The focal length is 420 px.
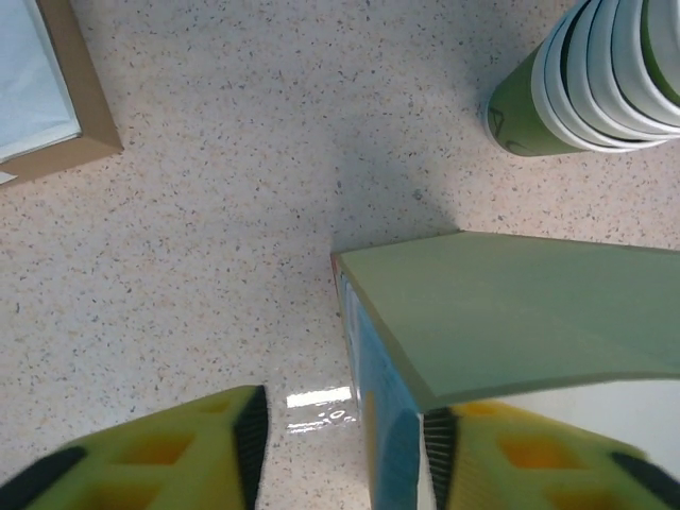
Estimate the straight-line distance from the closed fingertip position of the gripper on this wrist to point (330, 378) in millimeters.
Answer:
261

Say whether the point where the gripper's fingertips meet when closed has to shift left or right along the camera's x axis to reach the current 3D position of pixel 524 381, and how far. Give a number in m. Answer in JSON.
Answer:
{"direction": "right", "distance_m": 0.037}

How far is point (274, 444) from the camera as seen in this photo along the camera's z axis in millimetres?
346

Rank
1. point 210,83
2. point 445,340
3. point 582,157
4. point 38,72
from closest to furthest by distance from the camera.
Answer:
point 445,340 < point 38,72 < point 210,83 < point 582,157

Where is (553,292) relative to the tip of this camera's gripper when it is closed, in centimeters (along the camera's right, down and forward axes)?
(7.3, -2.1, 4.9)

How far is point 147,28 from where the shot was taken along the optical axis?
30.9cm

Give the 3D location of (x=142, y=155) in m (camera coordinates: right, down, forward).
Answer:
(-0.152, -0.076, 0.317)

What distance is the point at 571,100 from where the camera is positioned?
207 millimetres

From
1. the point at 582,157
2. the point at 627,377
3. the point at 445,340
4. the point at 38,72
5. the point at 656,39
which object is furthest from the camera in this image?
the point at 582,157

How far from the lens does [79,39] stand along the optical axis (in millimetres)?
295

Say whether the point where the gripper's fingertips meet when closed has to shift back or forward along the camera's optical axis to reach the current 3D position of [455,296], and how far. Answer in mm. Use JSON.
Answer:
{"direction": "forward", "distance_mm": 57}

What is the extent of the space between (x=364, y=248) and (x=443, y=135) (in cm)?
11.1

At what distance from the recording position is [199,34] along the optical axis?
1.024ft

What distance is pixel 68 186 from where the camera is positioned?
1.035 ft

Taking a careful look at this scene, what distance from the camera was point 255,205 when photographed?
0.327 m

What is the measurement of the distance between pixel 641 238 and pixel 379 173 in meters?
0.234

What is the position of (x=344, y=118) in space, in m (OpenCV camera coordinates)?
(0.004, -0.107, 0.326)

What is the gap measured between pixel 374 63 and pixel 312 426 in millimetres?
300

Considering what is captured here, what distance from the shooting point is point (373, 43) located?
322 mm

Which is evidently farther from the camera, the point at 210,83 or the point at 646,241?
the point at 646,241

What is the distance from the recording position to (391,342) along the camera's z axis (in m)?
0.114

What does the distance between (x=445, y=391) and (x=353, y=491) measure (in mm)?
325

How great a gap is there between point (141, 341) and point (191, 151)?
0.514ft

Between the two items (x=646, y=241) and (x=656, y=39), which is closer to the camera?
(x=656, y=39)

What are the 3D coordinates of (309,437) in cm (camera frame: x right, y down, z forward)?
(-2.5, 15.4, 34.8)

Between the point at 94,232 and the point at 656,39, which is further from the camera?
the point at 94,232

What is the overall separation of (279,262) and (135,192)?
12.4 cm
